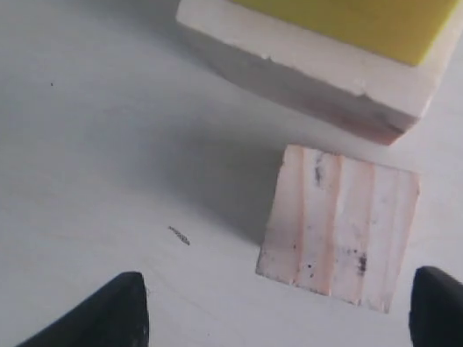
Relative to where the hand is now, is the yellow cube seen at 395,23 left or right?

Right

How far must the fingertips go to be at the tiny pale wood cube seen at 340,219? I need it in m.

0.04 meters

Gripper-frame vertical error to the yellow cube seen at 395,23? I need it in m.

Up: 0.07 meters

